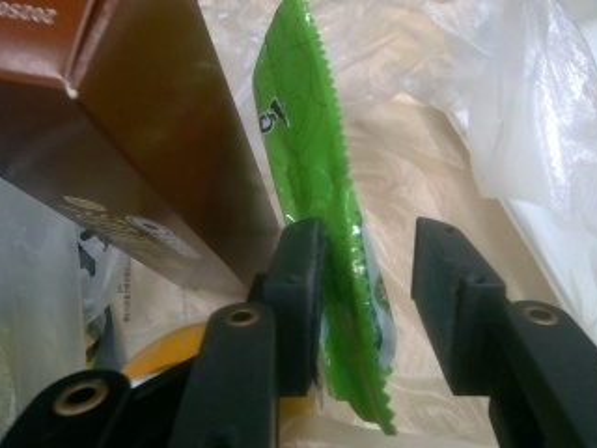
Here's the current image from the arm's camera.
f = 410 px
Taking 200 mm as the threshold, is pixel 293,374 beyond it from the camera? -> nope
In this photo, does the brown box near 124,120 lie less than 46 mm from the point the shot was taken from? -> nope
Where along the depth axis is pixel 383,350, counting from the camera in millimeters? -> Depth: 89 mm.
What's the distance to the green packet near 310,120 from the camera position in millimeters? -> 106 mm, roughly.
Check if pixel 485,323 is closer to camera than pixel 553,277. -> yep
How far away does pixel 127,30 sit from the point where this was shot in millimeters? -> 79 mm, roughly.
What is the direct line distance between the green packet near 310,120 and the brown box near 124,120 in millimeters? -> 45 mm
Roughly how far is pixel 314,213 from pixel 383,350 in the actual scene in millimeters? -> Somewhere around 41 mm.
